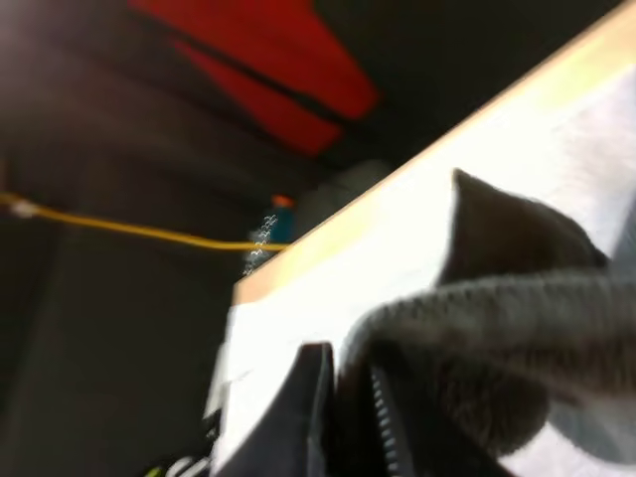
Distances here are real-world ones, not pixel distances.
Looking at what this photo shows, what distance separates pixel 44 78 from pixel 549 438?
104.9 centimetres

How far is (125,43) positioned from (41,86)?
177 mm

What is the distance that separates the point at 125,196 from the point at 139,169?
0.067 metres

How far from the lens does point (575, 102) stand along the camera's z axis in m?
0.415

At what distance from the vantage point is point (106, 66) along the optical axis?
1.099m

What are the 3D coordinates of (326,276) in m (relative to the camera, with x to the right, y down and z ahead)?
(0.001, 0.030, 0.631)

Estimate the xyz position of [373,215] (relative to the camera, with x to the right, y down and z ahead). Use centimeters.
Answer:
(4.7, -3.2, 59.1)

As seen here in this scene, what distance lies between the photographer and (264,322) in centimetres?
71.5

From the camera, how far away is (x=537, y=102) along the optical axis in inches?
17.54

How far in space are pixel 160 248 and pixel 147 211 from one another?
9.6cm

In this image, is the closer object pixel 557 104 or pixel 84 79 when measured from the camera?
pixel 557 104

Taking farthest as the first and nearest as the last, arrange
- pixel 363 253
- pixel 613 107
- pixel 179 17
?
1. pixel 179 17
2. pixel 363 253
3. pixel 613 107

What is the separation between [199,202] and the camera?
1325 millimetres

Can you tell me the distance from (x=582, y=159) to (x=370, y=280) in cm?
22.4

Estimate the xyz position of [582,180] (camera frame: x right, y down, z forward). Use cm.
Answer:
(16.5, -4.4, 39.2)

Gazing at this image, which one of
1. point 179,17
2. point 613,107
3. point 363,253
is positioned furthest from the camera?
point 179,17

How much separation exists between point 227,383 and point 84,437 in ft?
2.463

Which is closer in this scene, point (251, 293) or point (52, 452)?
point (251, 293)

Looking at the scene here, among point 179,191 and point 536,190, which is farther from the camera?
point 179,191

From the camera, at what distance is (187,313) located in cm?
140.4

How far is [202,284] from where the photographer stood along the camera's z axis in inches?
55.43

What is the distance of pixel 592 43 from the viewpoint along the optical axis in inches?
16.48

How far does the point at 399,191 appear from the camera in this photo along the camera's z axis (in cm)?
56.4
